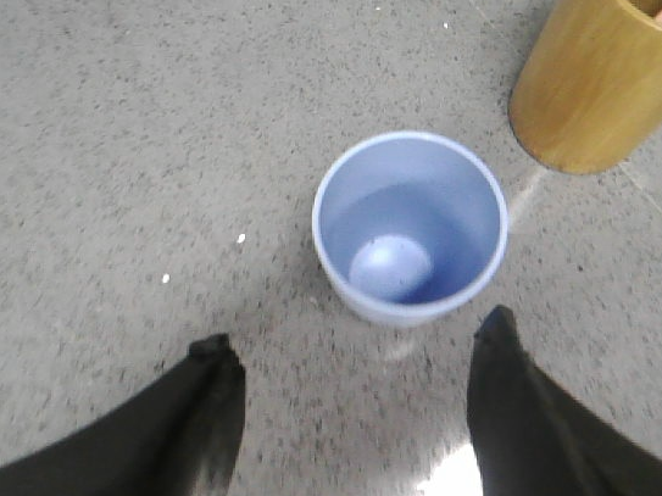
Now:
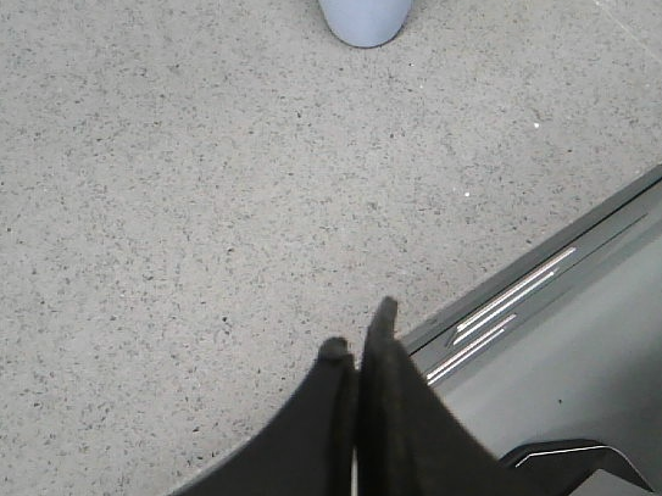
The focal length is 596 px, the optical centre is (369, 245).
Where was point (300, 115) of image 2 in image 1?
[319, 430]
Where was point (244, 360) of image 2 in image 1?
out of view
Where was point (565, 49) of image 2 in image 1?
[644, 310]
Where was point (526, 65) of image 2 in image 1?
[596, 337]
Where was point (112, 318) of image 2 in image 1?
out of view
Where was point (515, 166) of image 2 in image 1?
out of view
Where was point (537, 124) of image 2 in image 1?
hidden
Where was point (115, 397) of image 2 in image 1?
out of view
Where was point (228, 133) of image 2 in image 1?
hidden
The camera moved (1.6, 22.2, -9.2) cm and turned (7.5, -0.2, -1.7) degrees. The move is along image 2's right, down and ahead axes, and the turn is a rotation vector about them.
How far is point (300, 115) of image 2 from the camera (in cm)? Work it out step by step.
Match in image 1: (319, 430)
Lens distortion: small
With the camera's turn undone = (319, 430) rotated by (-7.5, 0.2, 1.7) degrees = (312, 518)
Shift in y = 518 - 115 = 403 px
Pixels from centre = 518 - 245 = 273 px
Depth = (focal length × move down - pixels from centre × move ahead) / shift = (596 × 22.2 - 273 × (-9.2)) / 403 = (13231.2 - (-2511.6)) / 403 = 15742.8 / 403 = 39.1 cm
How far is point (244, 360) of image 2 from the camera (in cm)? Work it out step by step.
Match in image 1: out of view, so can't triangulate
Estimated depth ≈ 32.5 cm
